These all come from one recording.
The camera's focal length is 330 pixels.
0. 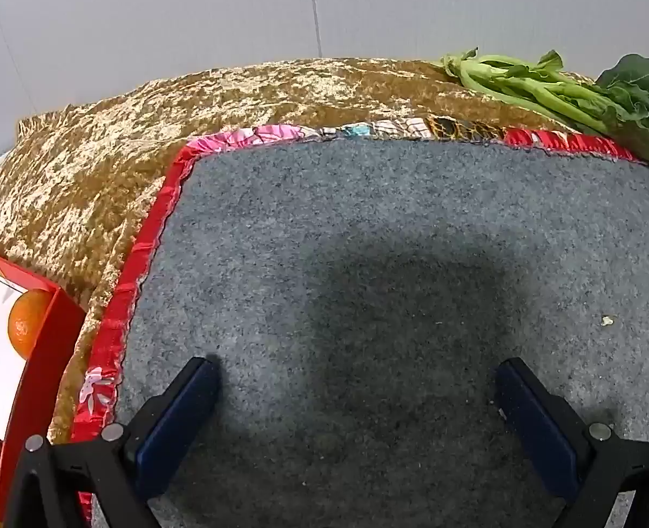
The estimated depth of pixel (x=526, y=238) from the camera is twelve centimetres.
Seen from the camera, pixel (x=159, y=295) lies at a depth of twelve centimetres.
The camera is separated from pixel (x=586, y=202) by twelve centimetres.
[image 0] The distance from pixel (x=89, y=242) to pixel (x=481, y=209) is nineteen centimetres.
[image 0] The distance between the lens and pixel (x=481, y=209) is thirteen centimetres.
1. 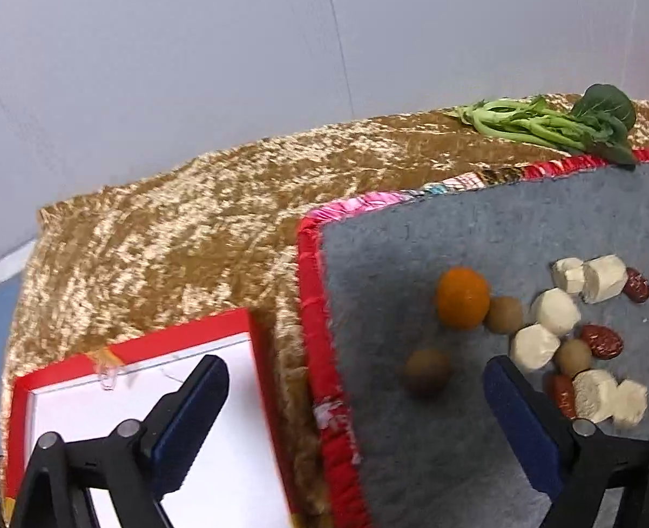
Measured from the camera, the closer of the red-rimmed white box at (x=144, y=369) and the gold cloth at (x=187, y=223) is the red-rimmed white box.
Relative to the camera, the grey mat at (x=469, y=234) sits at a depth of twenty centimetres.
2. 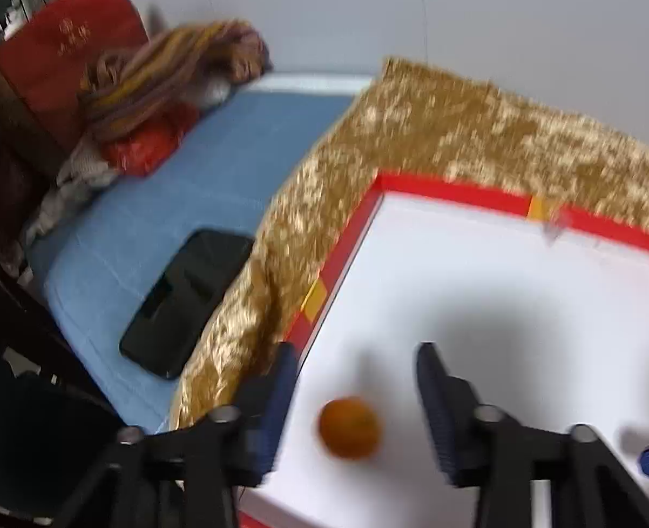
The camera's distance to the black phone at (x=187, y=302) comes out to twenty-five centimetres.
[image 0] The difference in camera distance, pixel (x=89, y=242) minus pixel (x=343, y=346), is four centimetres.
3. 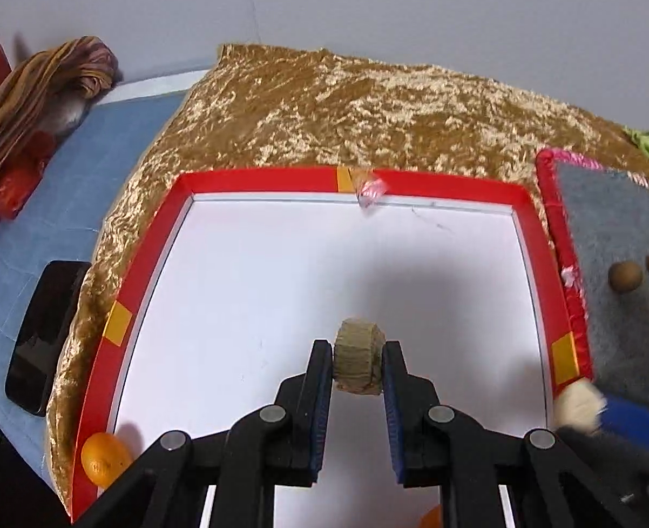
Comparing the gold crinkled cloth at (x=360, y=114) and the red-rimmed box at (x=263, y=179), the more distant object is the gold crinkled cloth.
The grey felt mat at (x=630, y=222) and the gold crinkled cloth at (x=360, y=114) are twenty-six centimetres apart.
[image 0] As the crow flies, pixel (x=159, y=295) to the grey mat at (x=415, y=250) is ten centimetres.
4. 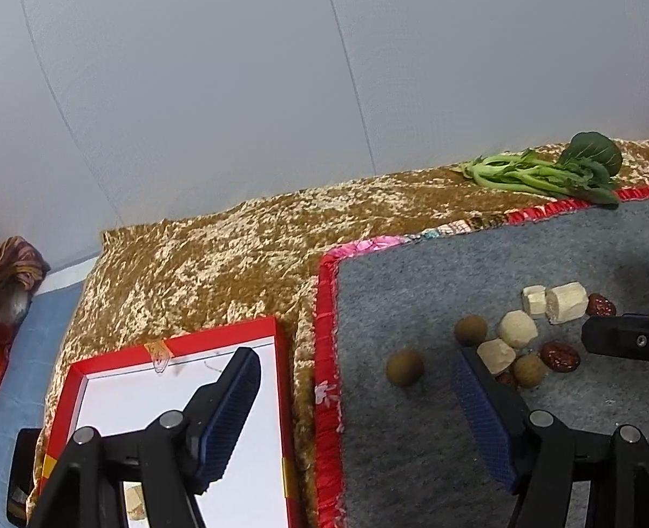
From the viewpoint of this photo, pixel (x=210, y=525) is sixteen centimetres away.
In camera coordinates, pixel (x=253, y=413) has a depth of twenty-two centimetres.
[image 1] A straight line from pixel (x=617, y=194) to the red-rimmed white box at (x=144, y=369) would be thirty-eight centimetres long.
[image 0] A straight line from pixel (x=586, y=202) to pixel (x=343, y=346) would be thirteen centimetres long.
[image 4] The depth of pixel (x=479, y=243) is twenty-six centimetres.
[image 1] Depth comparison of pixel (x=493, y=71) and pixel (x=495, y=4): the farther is pixel (x=493, y=71).
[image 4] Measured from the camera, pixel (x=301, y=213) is thirty-six centimetres away.
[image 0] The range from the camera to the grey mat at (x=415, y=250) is twelve centimetres.
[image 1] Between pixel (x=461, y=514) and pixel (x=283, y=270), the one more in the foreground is pixel (x=461, y=514).
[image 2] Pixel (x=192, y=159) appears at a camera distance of forty centimetres.
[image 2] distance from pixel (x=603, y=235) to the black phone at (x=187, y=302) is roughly thirty-three centimetres
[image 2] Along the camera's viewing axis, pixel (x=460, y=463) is six centimetres out.
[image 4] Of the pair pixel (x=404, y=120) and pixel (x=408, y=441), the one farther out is pixel (x=404, y=120).
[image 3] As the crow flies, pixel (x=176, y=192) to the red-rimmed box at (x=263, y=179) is seven centimetres.
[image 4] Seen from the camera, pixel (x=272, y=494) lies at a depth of seventeen centimetres.
